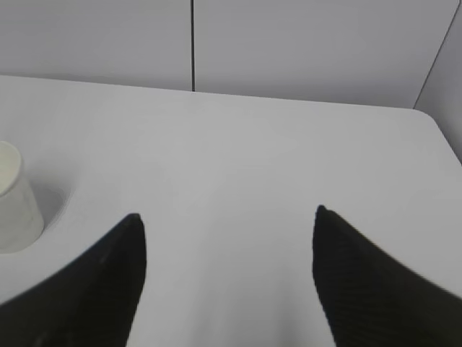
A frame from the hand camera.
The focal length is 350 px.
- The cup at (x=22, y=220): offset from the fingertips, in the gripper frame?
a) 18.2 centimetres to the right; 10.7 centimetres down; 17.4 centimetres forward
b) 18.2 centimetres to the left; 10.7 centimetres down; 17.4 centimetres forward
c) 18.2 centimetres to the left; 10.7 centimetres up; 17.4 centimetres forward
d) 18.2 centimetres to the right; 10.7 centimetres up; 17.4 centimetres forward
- b
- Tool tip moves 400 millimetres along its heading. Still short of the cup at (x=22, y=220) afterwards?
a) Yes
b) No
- b
